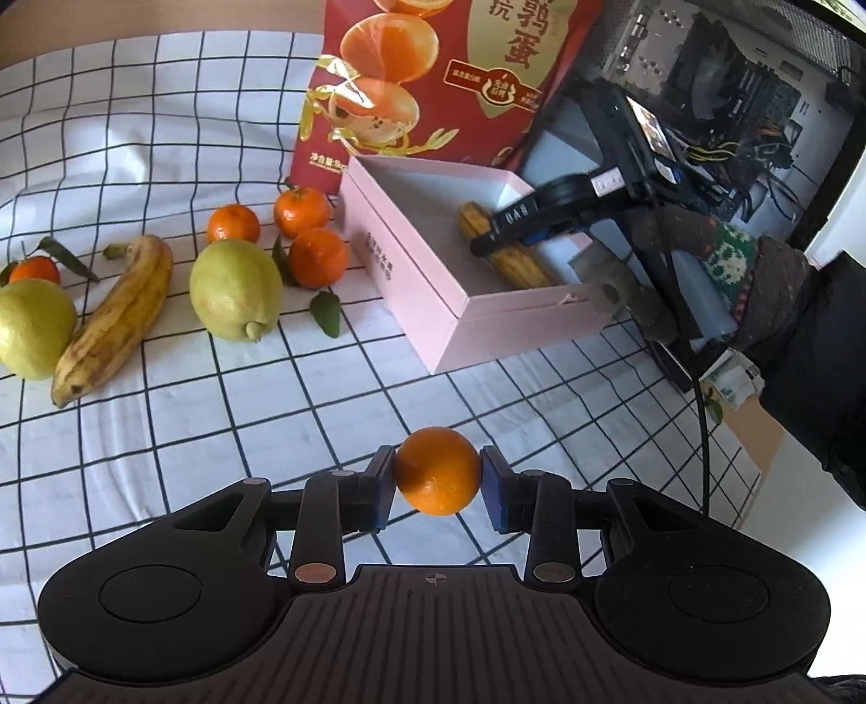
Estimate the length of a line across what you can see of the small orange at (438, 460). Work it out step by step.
Actual size ≈ 3.1 cm
Edge pixels: (438, 427), (438, 515)
Size in pixels = 515 - 427 = 88 px
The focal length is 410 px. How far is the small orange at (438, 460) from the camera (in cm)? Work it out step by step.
Depth = focal length * actual size / size in pixels = 410 * 3.1 / 88 = 14.4 cm
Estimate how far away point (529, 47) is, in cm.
30.5
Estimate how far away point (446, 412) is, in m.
0.254
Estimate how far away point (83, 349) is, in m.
0.159
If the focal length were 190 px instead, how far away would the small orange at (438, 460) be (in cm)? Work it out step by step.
Depth = focal length * actual size / size in pixels = 190 * 3.1 / 88 = 6.7 cm
